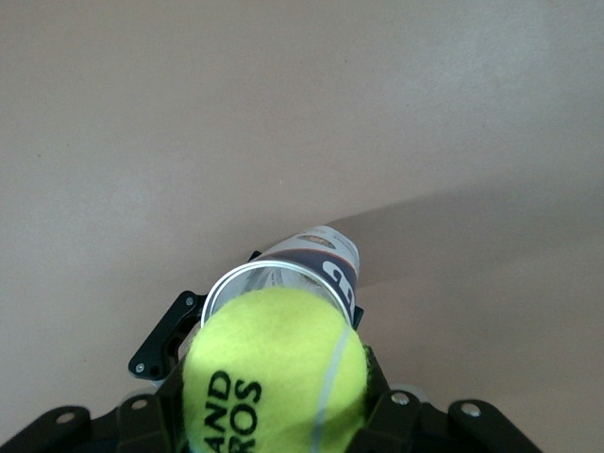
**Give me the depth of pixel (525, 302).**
Roughly 350 millimetres.

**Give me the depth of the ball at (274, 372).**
Roughly 106 millimetres.

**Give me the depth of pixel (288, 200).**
Roughly 368 millimetres.

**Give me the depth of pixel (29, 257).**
Roughly 427 millimetres.

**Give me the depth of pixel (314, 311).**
Roughly 123 millimetres.

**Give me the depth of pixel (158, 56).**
Roughly 363 millimetres.

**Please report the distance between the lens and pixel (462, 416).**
Roughly 101 millimetres.

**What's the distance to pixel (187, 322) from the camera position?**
Roughly 266 millimetres.

